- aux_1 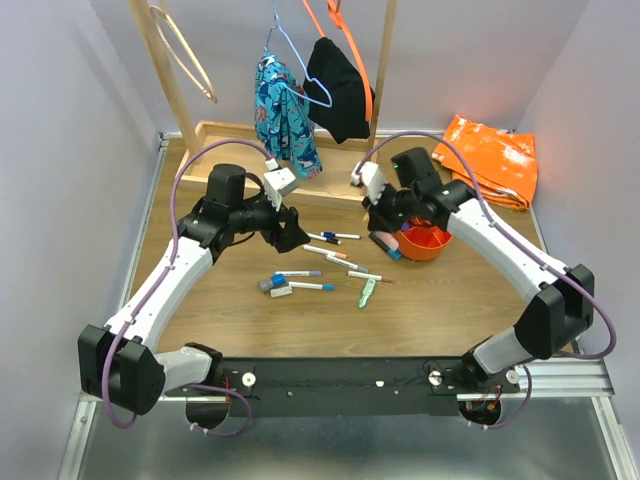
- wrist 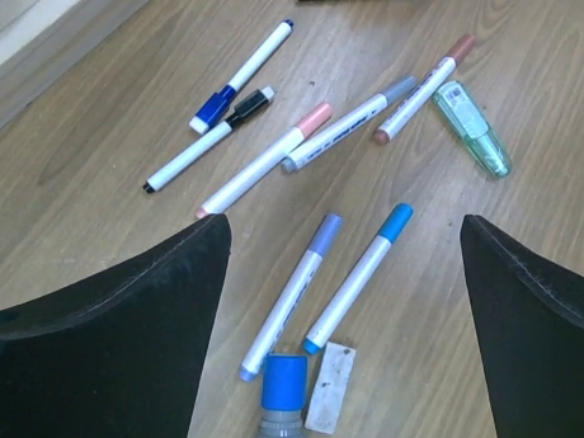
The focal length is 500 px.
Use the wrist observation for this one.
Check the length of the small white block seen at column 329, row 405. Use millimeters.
Probably 56 millimetres.
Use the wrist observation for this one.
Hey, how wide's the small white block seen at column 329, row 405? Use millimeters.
About 21 millimetres across.
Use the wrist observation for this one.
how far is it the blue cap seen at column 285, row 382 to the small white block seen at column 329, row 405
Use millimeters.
Around 38 millimetres.
